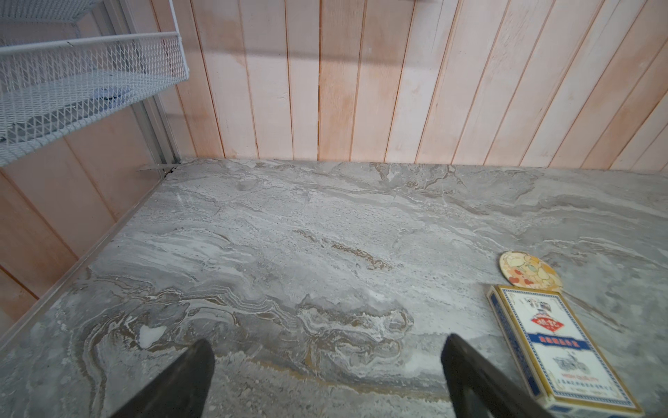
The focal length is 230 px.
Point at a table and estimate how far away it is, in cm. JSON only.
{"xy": [289, 235], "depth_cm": 29.1}
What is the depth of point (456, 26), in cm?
36.5
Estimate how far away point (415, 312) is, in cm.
22.1
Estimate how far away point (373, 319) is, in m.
0.215
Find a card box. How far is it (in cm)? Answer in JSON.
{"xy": [553, 348], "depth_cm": 18.4}
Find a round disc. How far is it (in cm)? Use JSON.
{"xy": [530, 270], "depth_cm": 25.7}
